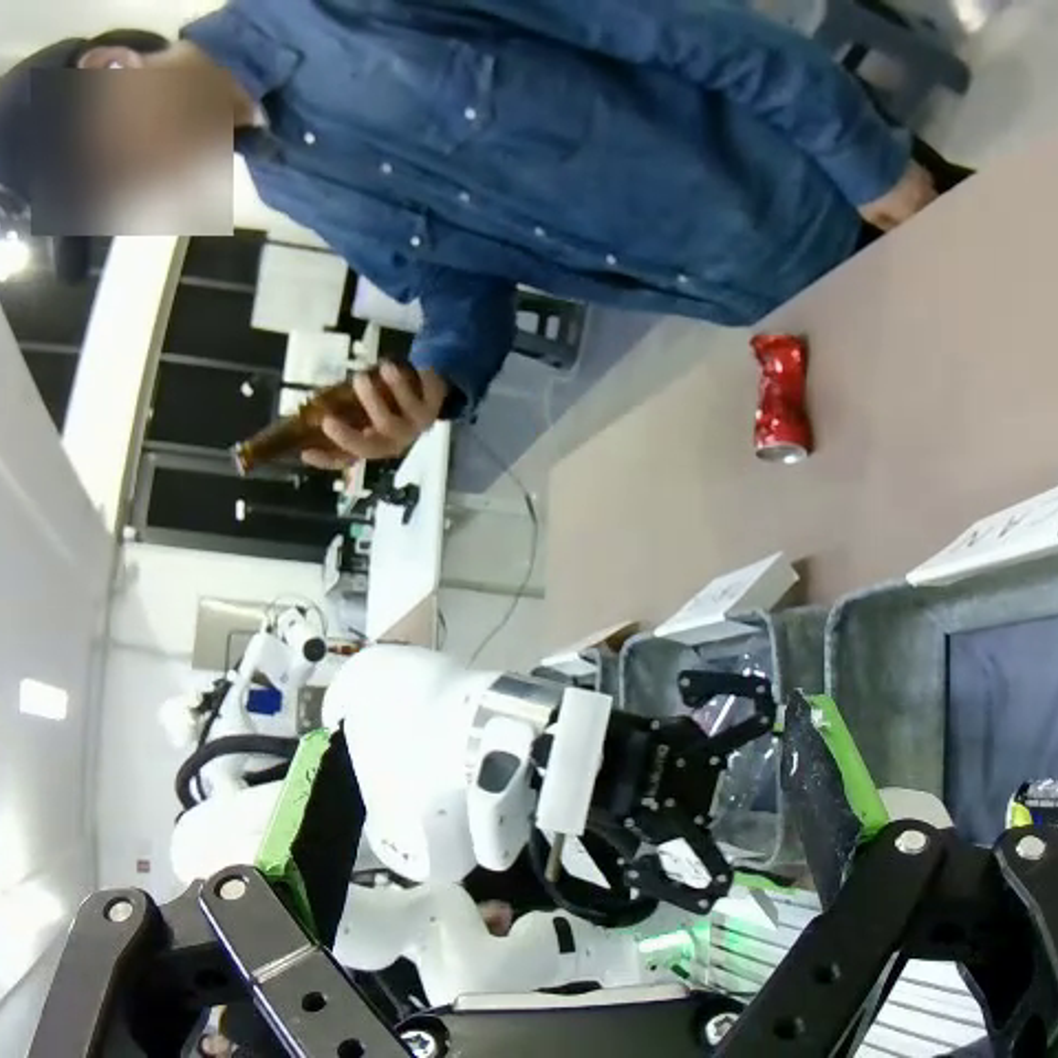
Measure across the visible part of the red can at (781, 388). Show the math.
True size ≈ 12.7 cm
Edges: (780, 335), (783, 461)
Apparent size = √((783 - 780)² + (461 - 335)²) = 126 px
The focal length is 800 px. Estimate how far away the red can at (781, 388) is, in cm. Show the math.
Depth = focal length · true size / apparent size = 800 · 12.7 / 126 = 80.6 cm
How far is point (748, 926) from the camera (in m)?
0.866
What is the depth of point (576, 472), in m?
1.316
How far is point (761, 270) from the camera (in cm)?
83.8
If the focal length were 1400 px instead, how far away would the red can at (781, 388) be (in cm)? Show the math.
Depth = focal length · true size / apparent size = 1400 · 12.7 / 126 = 141.1 cm
